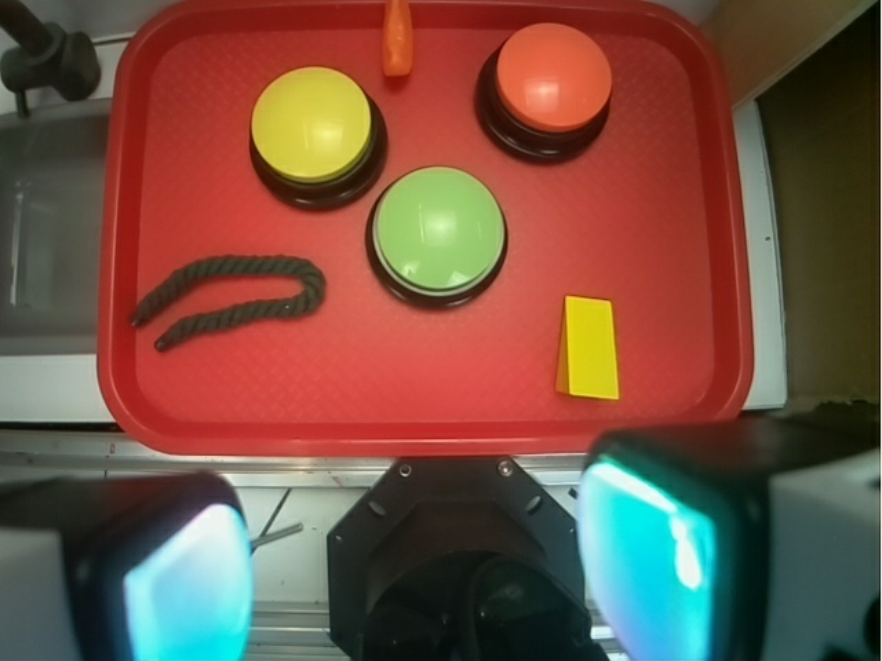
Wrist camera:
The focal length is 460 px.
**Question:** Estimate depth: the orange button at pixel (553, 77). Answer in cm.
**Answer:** 26.7cm

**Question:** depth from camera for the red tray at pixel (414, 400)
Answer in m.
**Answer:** 0.285m

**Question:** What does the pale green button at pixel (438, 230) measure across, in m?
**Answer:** 0.080m

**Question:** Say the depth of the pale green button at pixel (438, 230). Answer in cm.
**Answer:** 26.0cm

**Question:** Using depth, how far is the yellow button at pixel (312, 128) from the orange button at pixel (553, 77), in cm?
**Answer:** 14.8cm

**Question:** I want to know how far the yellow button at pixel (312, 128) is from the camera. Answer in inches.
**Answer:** 10.2in

